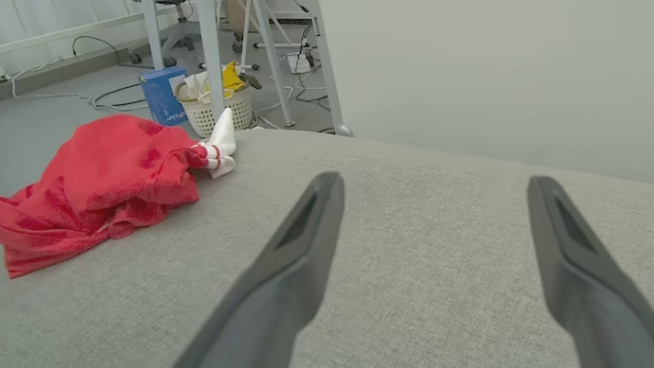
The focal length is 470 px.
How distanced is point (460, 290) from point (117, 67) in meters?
3.29

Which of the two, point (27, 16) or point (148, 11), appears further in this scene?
point (27, 16)

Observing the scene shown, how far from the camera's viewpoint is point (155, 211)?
47.4 centimetres

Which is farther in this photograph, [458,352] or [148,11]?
[148,11]

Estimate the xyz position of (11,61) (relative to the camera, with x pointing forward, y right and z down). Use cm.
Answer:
(292.8, -176.8, -70.3)

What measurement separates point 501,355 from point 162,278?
0.26 meters

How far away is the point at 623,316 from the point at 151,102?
79.69 inches

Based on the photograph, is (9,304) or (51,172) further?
(51,172)

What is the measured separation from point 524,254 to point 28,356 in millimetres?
349

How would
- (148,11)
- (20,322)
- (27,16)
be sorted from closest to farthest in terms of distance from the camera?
1. (20,322)
2. (148,11)
3. (27,16)

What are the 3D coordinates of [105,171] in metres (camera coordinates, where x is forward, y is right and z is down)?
(0.466, -0.197, -0.013)

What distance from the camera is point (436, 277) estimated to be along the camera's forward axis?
1.035 ft

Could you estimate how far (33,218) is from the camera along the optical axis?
17.52 inches

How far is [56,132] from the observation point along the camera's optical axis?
85.16 inches

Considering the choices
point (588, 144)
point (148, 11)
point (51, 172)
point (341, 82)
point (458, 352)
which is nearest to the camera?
point (458, 352)

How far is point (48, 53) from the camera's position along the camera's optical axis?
305.3 cm

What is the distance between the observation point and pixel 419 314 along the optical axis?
293mm

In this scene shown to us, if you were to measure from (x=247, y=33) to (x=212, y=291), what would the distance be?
2360 mm

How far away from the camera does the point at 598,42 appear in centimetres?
52.4

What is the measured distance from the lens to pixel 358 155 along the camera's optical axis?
527mm

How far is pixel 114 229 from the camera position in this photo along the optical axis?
1.525ft

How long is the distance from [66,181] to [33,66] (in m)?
3.03

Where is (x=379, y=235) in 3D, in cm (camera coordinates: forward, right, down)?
(37.4, 4.2, 4.1)
